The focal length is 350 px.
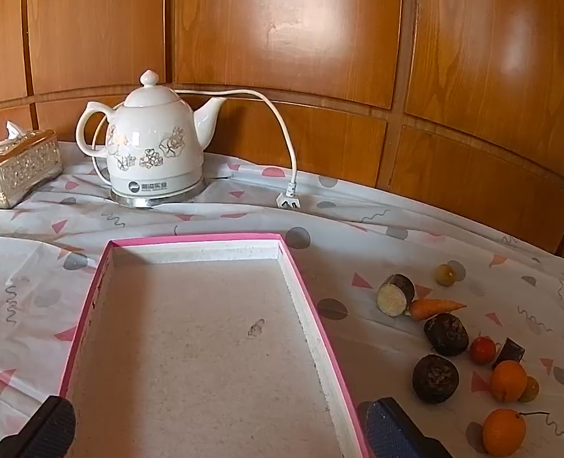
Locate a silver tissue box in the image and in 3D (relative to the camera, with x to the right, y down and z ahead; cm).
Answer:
(12, 169), at (-42.2, -11.9, 43.6)

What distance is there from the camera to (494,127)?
17.76 inches

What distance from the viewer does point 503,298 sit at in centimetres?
38.7

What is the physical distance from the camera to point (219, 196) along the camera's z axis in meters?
0.500

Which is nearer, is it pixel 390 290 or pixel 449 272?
pixel 390 290

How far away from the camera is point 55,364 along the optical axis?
0.210m

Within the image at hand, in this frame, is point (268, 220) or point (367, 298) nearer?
point (367, 298)

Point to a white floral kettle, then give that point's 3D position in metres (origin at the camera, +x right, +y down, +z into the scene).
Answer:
[154,149], at (-0.160, -0.108, 0.427)

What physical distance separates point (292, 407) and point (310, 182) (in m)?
0.377

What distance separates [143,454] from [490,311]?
0.389m

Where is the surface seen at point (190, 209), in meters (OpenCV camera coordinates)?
(-0.115, -0.027, 0.434)

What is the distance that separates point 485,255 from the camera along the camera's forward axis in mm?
413

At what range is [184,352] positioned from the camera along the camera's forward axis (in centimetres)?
24.1

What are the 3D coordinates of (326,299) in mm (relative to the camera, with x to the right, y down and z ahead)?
(42, 65, 322)

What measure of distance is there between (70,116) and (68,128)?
0.031 m

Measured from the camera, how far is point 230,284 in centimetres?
32.0

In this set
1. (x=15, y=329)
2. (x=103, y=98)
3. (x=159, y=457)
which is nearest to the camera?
(x=159, y=457)

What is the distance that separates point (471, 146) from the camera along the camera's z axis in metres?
0.477

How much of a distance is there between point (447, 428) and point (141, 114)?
18.81 inches

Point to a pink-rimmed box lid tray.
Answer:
(328,337)
